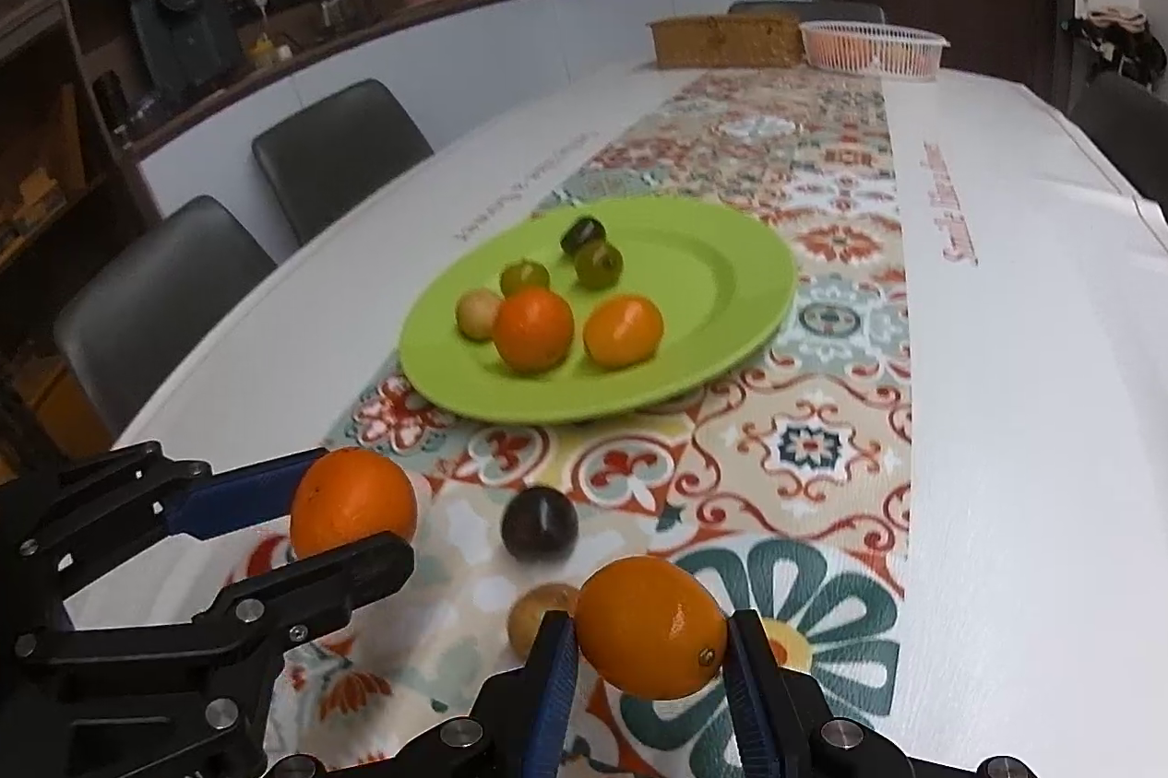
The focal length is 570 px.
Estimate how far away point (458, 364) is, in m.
0.277
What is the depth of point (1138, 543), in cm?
16.8
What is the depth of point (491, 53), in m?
1.300
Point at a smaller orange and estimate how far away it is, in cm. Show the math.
Location: (623, 330)
Opposite edges: (584, 344), (662, 318)
Size in pixels = sqrt((662 - 584)^2 + (344 - 318)^2) = 82 px
Physical size ≈ 3.7 cm
Depth = focal length * physical size / size in pixels = 570 * 3.7 / 82 = 25.7 cm
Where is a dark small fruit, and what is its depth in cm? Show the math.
Location: (541, 522)
Opposite edges: (501, 526), (578, 519)
Size in pixels = sqrt((578 - 501)^2 + (526 - 519)^2) = 77 px
Physical size ≈ 2.8 cm
Depth = focal length * physical size / size in pixels = 570 * 2.8 / 77 = 20.7 cm
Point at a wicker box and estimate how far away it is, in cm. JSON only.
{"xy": [761, 39], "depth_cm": 75.1}
